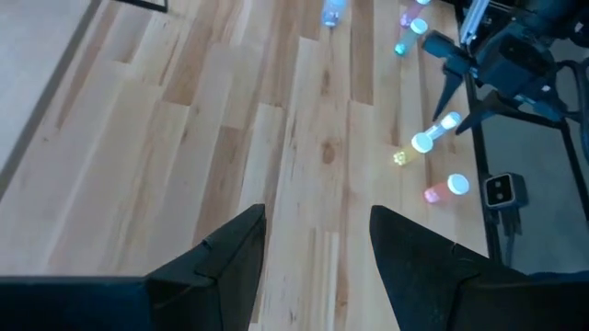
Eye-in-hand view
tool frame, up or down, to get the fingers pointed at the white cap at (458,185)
down
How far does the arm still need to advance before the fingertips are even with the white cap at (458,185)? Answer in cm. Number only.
25.6
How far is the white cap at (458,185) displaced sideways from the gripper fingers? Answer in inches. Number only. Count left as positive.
-7.8
